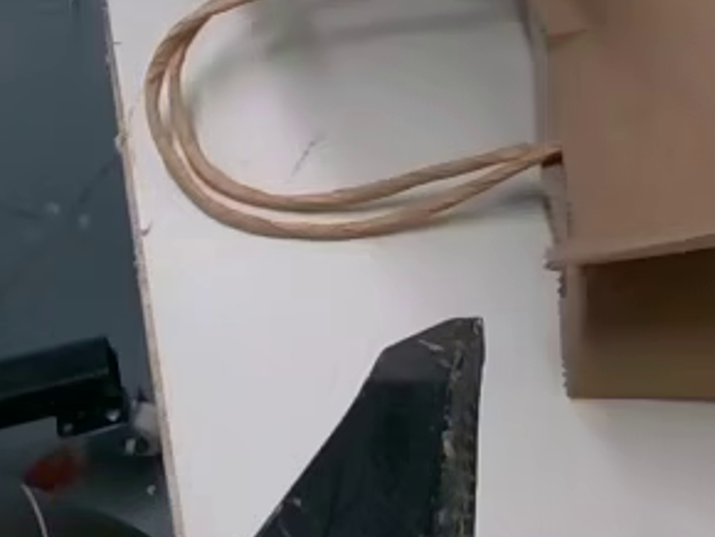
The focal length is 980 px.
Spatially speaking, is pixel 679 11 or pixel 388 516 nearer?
pixel 388 516

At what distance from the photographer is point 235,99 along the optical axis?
260 mm

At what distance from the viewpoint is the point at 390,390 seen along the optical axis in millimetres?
79

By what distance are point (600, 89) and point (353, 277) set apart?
0.07 meters

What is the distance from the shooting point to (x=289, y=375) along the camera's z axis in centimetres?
20.8

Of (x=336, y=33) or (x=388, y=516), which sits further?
(x=336, y=33)

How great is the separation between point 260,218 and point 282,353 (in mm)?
37

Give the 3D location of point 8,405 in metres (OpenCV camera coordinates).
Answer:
(-0.295, 0.118, 0.893)

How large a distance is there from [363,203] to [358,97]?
0.119 feet

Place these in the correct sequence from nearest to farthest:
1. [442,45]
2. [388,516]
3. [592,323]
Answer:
[388,516]
[592,323]
[442,45]

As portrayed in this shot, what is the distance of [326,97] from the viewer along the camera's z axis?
0.26 m

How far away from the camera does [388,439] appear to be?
0.07m

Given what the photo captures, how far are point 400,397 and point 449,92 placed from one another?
187 mm

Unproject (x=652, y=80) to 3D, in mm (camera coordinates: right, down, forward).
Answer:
(63, -40, 201)

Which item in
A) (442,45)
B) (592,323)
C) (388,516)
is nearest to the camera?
(388,516)

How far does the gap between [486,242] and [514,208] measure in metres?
0.01

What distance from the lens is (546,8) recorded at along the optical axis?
24.6 centimetres

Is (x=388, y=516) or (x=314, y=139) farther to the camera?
(x=314, y=139)

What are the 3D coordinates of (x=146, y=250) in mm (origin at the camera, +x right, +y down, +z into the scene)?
(-47, -4, 233)

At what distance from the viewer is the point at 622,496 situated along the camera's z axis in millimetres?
181

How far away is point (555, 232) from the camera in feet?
0.71

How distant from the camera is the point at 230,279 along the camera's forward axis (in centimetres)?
22.5
